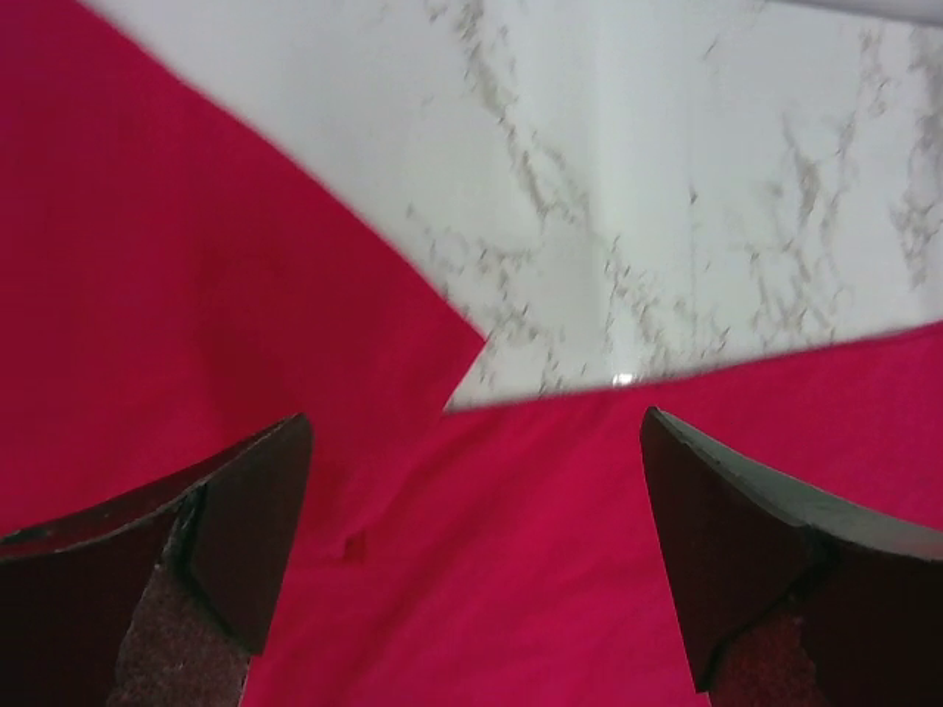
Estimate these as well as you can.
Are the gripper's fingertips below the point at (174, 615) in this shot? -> no
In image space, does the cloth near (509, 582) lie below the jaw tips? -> yes
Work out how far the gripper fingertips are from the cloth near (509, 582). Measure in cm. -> 11.4 centimetres
